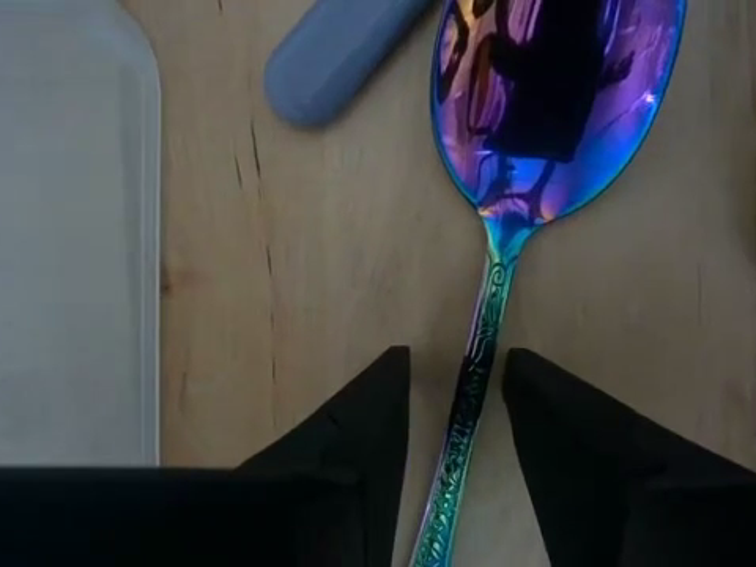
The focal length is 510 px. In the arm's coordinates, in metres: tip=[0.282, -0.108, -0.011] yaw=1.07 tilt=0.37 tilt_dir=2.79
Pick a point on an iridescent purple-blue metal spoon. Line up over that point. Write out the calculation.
Iridescent purple-blue metal spoon: at (552, 111)
Going straight down, the gripper lands at: (467, 377)
Gap right in the image ≈ 0.013 m
Gap up in the image ≈ 0.048 m
Image right, in the arm's axes = (cos(yaw), sin(yaw)) = (cos(1.07), sin(1.07)) = (0.480, 0.877)
Image up, in the arm's axes = (-sin(yaw), cos(yaw)) = (-0.877, 0.480)
Move = gap right × image right + gap up × image up = 0.013 × (0.480, 0.877) + 0.048 × (-0.877, 0.480) = (-0.036, 0.034) m
New position = tip + move = (0.282, -0.108) + (-0.036, 0.034) = (0.246, -0.074) m
Length of the move = √((-0.036)² + 0.034²) = 0.050 m
Lined up before the move (within 0.02 m)? 0.050 ≥ 0.02, so no
